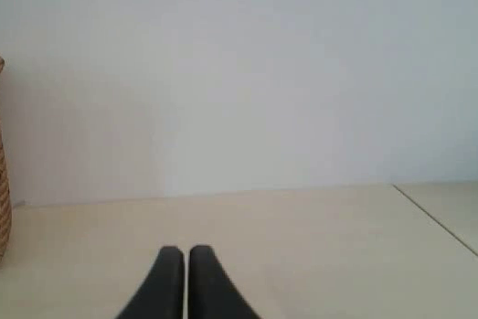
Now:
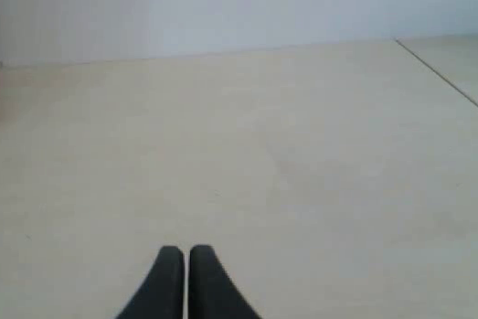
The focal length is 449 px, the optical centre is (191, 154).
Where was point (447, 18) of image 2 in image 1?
[440, 165]
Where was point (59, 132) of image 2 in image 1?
[74, 275]
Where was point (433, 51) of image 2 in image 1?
[431, 196]
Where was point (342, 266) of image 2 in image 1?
out of view
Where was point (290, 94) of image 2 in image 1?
[296, 237]
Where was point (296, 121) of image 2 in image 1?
[303, 266]
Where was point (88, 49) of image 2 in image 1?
[106, 190]
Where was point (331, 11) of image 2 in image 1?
[330, 158]
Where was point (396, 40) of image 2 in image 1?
[394, 184]
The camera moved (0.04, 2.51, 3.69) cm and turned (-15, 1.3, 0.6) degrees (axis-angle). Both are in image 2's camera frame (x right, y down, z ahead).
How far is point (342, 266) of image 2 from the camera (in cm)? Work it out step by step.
Same point in image 1: out of view, so can't triangulate
Depth ≈ 33.7 cm
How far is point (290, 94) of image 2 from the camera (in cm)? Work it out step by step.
Same point in image 1: (296, 237)
Lens distortion: small
Corrected for the turn = (296, 237) rotated by (15, -1.3, -0.6) degrees = (284, 117)
Shift in y = 117 − 94 = 23 px
Pixels from centre = 117 − 154 = -37 px
Depth = (focal length × move down − pixels from centre × move ahead) / shift = (449 × 2.51 − (-37) × 3.69) / 23 = (1126.99 − (-136.53)) / 23 = 1263.52 / 23 = 54.9 cm
